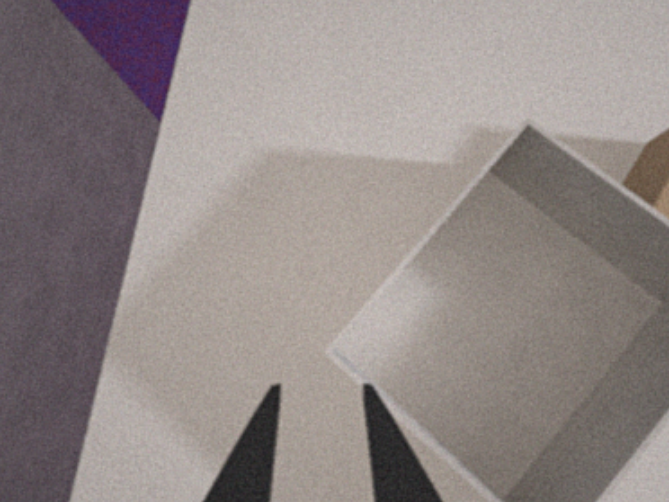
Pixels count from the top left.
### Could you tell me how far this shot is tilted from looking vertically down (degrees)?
11

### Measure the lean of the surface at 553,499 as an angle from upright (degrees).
0

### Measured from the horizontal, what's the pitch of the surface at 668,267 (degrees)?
90

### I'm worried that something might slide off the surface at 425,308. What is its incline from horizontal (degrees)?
0

